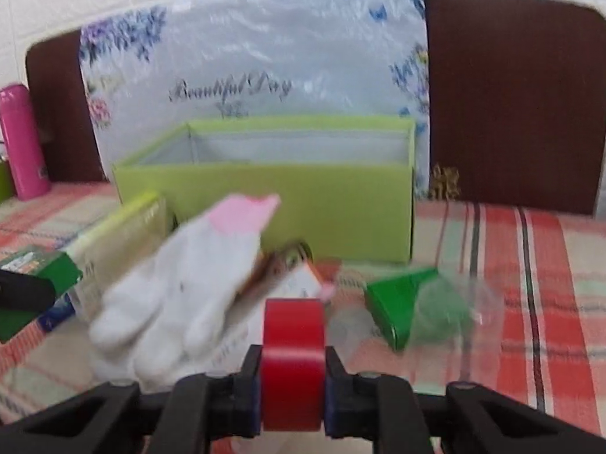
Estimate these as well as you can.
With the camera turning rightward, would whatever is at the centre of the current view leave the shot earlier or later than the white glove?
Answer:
Later.
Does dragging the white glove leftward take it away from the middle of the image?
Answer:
Yes.
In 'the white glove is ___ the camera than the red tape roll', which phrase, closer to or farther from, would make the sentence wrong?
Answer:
Closer to.
